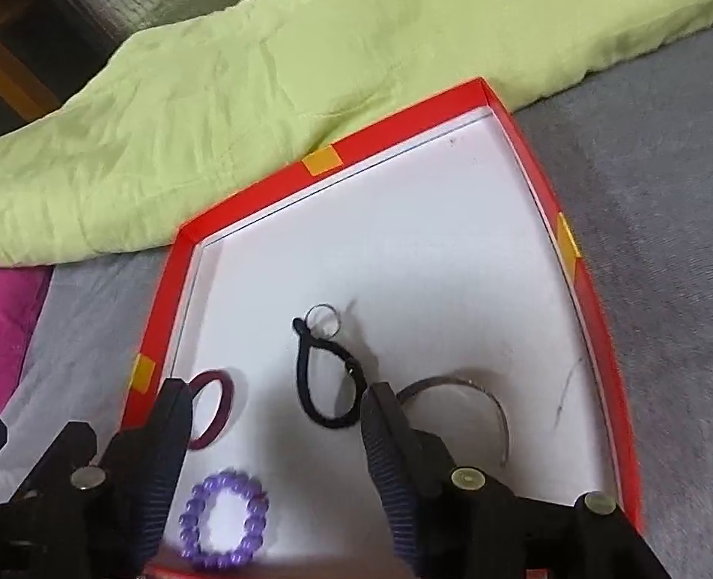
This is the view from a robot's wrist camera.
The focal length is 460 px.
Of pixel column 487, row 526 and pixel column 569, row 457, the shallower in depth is pixel column 487, row 526.
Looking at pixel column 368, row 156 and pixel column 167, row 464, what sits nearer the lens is pixel column 167, row 464.
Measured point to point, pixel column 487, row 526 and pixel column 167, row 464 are 66 millimetres apart.
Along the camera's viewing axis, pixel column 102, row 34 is 769 millimetres out.
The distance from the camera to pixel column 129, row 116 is 404 millimetres.
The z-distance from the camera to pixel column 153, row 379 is 285 millimetres.
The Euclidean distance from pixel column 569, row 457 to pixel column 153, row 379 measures 254 millimetres.
